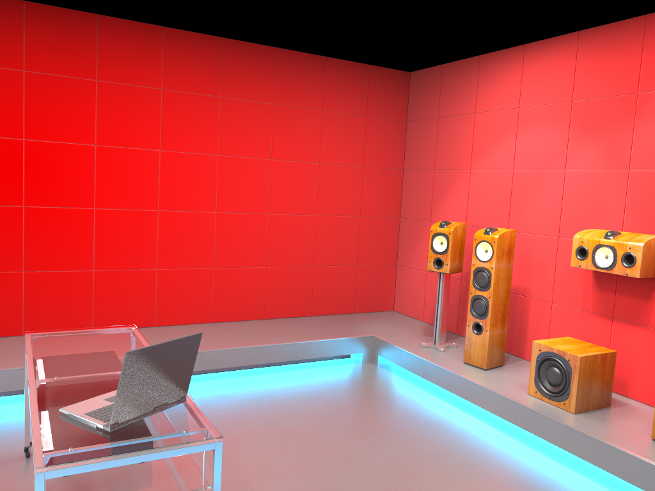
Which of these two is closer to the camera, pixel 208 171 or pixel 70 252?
pixel 70 252

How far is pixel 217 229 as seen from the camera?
16.5ft

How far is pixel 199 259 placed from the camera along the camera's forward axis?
4987mm

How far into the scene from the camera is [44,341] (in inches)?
110

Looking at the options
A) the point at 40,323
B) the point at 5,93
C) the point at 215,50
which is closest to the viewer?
the point at 5,93

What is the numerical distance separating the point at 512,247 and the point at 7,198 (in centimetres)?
377

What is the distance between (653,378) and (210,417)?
9.34 ft

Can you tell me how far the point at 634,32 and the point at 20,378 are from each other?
4601mm

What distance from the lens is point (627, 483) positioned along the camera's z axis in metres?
3.12

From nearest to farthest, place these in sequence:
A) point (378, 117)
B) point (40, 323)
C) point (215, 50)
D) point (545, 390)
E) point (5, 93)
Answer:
point (545, 390) → point (5, 93) → point (40, 323) → point (215, 50) → point (378, 117)

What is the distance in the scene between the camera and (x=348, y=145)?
5578mm

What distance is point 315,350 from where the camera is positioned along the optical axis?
15.5 ft

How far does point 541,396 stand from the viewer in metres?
3.63

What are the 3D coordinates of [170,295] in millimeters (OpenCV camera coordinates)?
(-1355, 428, 4896)

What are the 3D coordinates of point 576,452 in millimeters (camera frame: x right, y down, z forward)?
(1402, 1171, 3201)

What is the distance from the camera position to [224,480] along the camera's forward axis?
2909 mm

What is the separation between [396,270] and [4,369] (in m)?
3.73

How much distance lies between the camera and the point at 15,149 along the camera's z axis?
4212 millimetres

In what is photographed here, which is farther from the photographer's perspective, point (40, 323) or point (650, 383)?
point (40, 323)

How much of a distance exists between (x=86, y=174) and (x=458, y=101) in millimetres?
3278

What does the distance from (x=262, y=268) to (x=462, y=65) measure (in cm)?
260

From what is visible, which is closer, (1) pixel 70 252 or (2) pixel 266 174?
(1) pixel 70 252

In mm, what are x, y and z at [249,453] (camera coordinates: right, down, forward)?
(-444, 1179, 3213)
